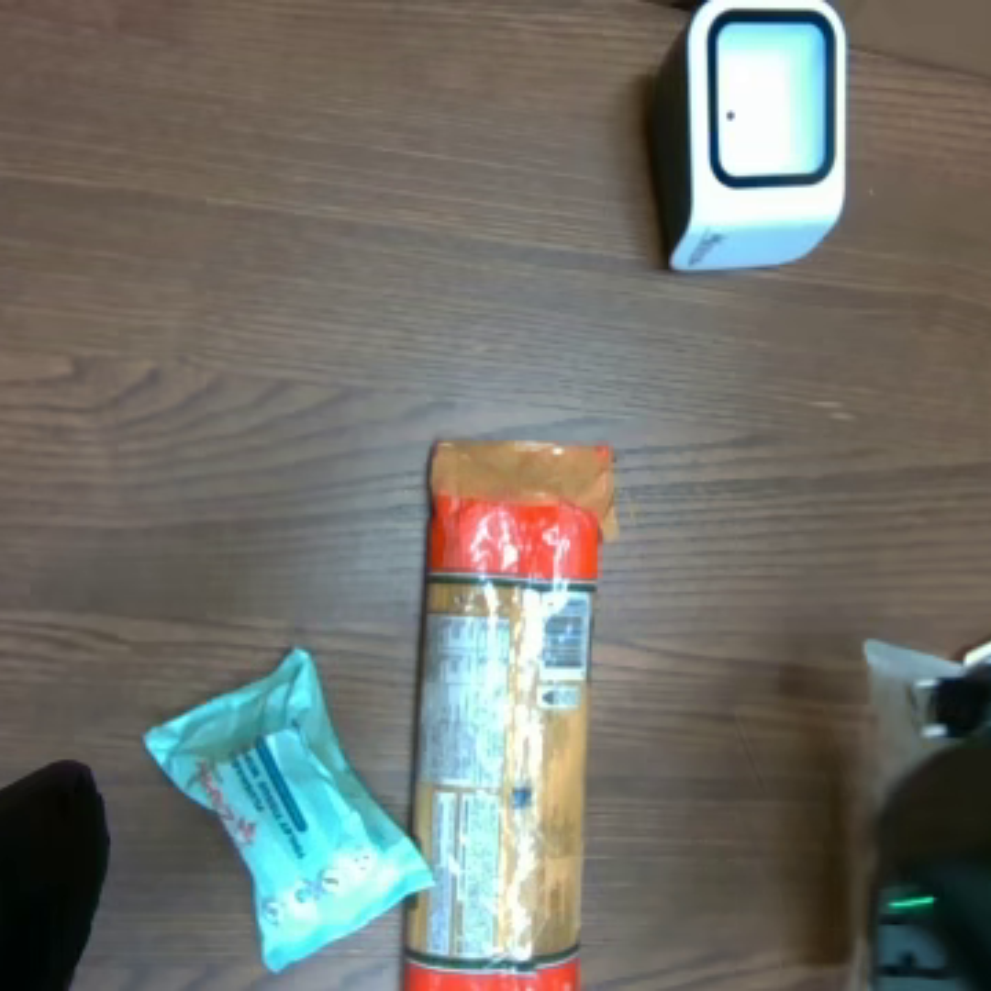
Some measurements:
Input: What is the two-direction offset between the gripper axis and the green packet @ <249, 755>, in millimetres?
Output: 143 left, then 211 down
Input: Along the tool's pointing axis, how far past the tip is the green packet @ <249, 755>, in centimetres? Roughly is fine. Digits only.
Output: 24
